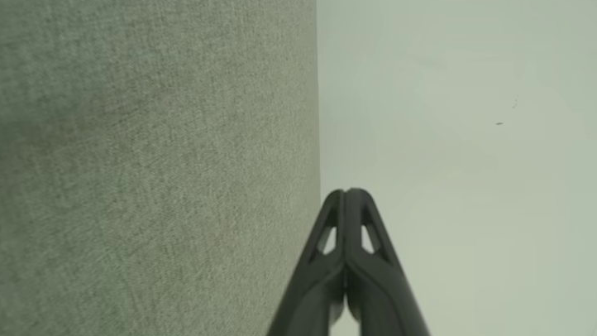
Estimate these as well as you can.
From where the picture was taken, the surface at (x=565, y=299) is about 45 centimeters away.
From where the picture was taken, the surface at (x=528, y=110) is about 41 centimeters away.
From where the picture was taken, the surface at (x=585, y=13) is about 36 centimeters away.
From where the picture was taken, the surface at (x=586, y=228) is about 41 centimeters away.
